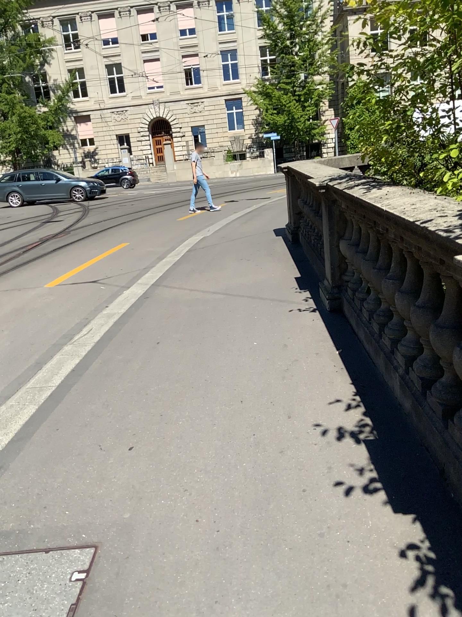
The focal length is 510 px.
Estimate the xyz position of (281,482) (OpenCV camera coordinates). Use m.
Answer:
(0.22, 0.76, 2.23)

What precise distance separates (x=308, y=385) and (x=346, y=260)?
1.38 meters

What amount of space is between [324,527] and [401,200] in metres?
1.46

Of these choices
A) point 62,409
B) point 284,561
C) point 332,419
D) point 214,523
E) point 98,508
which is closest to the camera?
point 284,561

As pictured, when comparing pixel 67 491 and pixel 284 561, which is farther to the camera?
pixel 67 491

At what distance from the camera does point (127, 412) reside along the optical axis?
3.03 m

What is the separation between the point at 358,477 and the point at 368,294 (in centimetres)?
166

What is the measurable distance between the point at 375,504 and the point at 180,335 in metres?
2.46

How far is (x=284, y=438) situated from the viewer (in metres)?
2.55

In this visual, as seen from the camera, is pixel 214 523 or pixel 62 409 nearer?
pixel 214 523

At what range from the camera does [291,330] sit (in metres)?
4.02

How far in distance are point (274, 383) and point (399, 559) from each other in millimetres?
1500

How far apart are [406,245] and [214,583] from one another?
159 centimetres

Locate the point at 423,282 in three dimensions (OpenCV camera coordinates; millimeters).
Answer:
(865, -111, 2312)

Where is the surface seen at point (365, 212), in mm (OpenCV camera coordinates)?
(839, -592, 3209)

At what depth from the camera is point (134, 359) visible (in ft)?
12.6

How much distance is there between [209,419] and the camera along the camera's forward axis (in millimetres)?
2822

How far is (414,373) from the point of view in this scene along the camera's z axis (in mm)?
2469

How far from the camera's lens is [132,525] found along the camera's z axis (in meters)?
2.09

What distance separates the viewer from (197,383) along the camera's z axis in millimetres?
3287

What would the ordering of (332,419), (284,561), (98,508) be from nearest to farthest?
(284,561) → (98,508) → (332,419)

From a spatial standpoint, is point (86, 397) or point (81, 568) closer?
point (81, 568)

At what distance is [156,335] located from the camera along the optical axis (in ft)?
14.1
